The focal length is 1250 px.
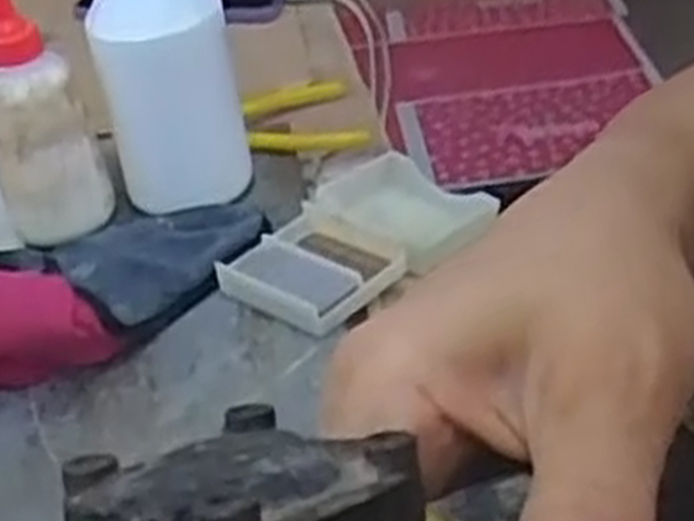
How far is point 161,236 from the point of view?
631 mm

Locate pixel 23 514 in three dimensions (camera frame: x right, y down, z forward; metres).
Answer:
(-0.132, 0.104, 0.514)

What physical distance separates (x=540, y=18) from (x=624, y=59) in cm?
16.7

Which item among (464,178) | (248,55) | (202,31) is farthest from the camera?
(464,178)

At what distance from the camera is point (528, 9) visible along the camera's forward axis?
2.162 metres

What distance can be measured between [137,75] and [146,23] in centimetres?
4.7

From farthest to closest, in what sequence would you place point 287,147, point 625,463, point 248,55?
point 248,55 → point 287,147 → point 625,463

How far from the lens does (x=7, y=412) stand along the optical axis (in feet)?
1.853

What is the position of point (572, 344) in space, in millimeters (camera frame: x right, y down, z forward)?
(41, 15, 227)

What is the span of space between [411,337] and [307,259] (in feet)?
1.270

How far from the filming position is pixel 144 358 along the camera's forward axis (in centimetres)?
58.2

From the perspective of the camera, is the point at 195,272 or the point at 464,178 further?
the point at 464,178

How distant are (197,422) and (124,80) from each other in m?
0.205

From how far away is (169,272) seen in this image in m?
0.608

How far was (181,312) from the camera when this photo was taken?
1.988 ft

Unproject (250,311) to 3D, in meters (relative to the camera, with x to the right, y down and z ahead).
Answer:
(-0.047, 0.024, 0.605)

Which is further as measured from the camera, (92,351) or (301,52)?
(301,52)

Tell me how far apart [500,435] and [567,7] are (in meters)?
1.999

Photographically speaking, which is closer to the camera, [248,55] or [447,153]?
[248,55]

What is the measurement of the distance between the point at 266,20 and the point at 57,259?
36.0cm

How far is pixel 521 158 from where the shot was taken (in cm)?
178.3

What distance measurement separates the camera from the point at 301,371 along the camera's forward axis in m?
0.565
